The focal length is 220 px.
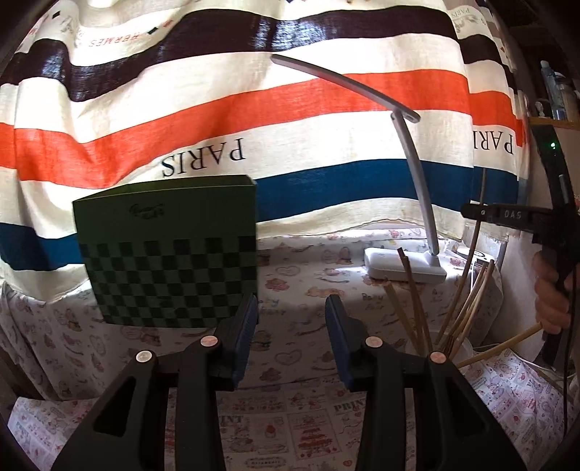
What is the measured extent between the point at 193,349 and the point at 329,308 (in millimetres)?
64

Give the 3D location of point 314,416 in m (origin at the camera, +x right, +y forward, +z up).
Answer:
(0.033, 0.225, -0.228)

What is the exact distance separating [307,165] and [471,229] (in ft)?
1.500

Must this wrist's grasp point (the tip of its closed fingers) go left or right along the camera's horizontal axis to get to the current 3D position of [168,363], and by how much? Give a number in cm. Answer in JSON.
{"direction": "left", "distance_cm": 4.5}

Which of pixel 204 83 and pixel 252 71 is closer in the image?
pixel 204 83

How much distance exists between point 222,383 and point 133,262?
147 mm

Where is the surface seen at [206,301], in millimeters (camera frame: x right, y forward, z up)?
(-74, 185, -54)

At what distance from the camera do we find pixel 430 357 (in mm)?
62

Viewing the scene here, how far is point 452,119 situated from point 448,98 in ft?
0.103

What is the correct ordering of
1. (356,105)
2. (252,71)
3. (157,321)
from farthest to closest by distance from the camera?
(356,105)
(252,71)
(157,321)

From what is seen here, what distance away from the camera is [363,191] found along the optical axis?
33.3cm

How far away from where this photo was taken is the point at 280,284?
0.919 feet

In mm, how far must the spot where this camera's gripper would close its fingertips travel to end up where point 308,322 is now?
133

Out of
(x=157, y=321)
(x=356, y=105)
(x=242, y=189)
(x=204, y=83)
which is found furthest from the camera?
(x=356, y=105)

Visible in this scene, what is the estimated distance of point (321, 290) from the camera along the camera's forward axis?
0.269m

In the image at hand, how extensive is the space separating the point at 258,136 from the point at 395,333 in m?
0.362

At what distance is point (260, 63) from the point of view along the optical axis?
24.4 centimetres

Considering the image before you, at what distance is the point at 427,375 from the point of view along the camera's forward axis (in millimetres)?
55

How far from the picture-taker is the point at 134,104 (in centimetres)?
16.1

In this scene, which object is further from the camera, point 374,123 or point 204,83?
point 374,123

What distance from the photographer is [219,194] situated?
0.156 m

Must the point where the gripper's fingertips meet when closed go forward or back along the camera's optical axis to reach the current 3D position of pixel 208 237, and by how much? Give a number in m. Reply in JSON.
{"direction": "forward", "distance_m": 0.035}

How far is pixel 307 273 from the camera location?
0.311 metres

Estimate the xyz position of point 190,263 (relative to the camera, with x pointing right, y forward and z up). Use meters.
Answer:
(-0.080, 0.169, -0.018)

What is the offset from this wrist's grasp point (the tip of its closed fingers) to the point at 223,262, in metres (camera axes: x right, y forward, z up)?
(-0.052, 0.045, 0.019)

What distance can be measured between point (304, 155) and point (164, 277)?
243mm

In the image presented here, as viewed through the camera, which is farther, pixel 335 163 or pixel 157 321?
pixel 335 163
